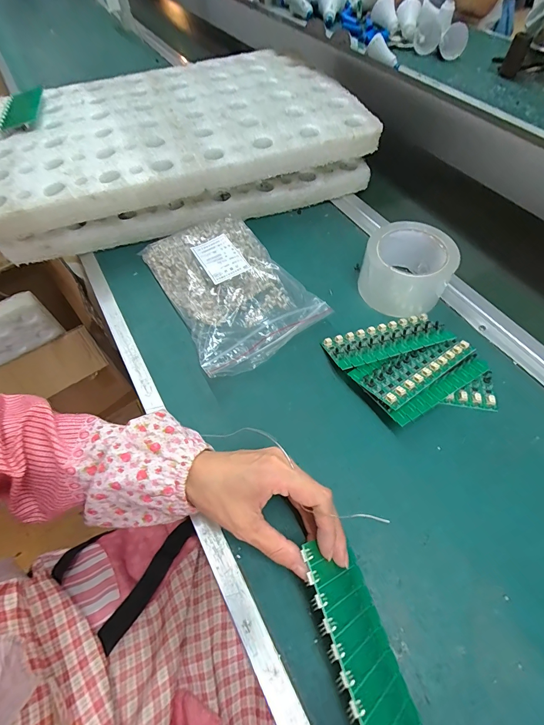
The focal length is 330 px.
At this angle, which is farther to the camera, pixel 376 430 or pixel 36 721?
pixel 376 430

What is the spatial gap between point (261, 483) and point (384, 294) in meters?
0.29

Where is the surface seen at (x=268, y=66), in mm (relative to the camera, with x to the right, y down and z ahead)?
(-7, -555, 620)

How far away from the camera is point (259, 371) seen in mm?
367

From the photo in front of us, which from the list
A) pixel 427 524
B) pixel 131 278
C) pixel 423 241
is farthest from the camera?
pixel 131 278

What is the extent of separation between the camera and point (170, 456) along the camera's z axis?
0.882 ft

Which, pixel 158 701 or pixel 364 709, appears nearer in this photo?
pixel 364 709

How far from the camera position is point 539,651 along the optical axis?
247 mm

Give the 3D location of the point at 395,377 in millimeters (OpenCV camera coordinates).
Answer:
(127, 16, 342)

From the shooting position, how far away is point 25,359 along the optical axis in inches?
31.24

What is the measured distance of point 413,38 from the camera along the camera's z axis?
92.6cm

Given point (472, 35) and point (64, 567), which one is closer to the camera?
point (64, 567)

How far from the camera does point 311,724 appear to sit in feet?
0.75

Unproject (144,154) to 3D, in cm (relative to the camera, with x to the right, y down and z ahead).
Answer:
(-17.7, -28.9, 45.8)

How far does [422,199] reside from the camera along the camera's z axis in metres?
0.55

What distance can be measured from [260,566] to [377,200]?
0.56m

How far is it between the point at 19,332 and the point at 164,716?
735mm

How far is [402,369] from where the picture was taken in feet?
1.14

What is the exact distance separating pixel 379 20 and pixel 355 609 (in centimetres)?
142.9

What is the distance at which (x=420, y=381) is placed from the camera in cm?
33.3

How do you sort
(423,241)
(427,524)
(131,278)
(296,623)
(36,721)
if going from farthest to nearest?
(131,278) > (423,241) > (427,524) > (296,623) > (36,721)

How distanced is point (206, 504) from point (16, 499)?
179mm

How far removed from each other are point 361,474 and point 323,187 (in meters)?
0.43
